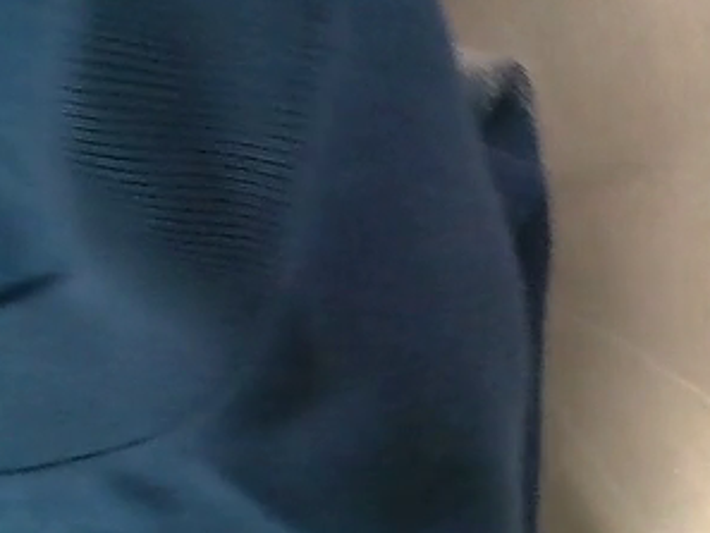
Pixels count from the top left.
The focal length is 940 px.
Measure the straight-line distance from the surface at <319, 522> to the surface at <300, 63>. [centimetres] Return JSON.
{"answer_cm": 4.8}
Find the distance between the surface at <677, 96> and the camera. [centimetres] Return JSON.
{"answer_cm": 10.2}
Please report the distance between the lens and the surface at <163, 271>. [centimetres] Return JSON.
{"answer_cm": 9.3}
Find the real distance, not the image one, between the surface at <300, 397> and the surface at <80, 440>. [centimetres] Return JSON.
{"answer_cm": 3.8}
